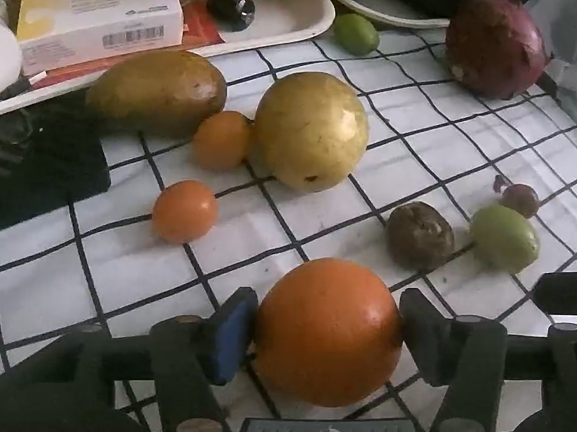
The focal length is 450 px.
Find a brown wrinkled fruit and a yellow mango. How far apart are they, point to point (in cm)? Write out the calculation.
Brown wrinkled fruit: pixel (419, 242), depth ≈ 19.7 cm
Yellow mango: pixel (312, 131), depth ≈ 19.0 cm
Gap in the image plane ≈ 6.9 cm
Depth gap = 19.7 − 19.0 = 0.7 cm
Straight-line distance = √(gap in the image plane² + depth gap²) = √(6.9² + 0.7²) = 6.9 cm
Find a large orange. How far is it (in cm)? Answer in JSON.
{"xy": [328, 331], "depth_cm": 12.2}
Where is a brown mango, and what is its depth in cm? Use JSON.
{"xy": [157, 92], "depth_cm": 20.3}
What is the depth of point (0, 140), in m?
0.185
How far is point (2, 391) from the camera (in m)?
0.059
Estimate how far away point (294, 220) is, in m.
0.210
